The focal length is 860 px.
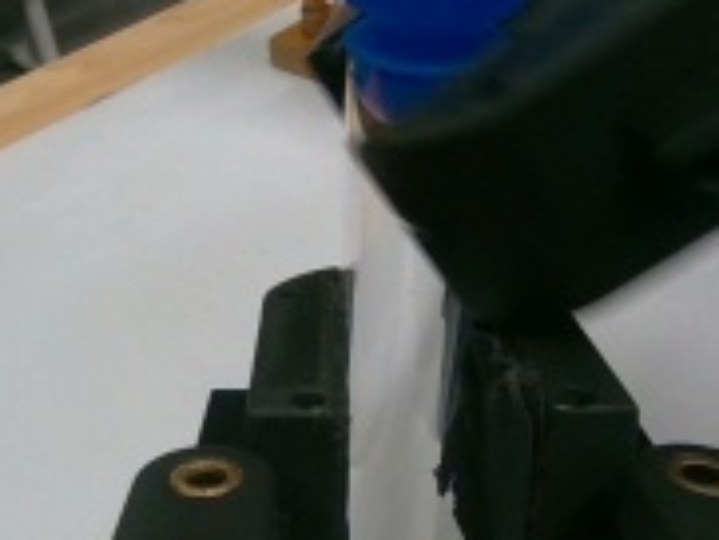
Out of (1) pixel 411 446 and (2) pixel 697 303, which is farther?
(2) pixel 697 303

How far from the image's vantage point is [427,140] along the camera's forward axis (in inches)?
2.57

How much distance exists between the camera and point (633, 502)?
0.069 meters

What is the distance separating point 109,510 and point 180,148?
0.618 feet

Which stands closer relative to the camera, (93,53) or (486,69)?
(486,69)

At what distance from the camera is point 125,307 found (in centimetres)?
29.9

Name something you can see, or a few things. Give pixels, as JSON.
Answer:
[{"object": "clear tube", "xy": [395, 434]}]

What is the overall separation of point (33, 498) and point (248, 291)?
4.01 inches

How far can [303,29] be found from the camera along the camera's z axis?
422 mm

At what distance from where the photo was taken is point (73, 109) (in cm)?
45.2

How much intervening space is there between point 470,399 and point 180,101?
35.4 cm

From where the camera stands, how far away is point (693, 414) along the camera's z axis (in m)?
0.252

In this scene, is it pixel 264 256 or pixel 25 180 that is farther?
pixel 25 180

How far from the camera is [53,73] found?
486 millimetres

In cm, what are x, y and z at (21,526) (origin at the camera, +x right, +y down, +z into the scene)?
(-9.3, 7.1, 23.0)

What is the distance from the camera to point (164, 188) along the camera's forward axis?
0.355 metres

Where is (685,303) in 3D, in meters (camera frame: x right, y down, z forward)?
(0.107, 0.011, 0.289)

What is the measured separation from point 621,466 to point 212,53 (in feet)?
1.339
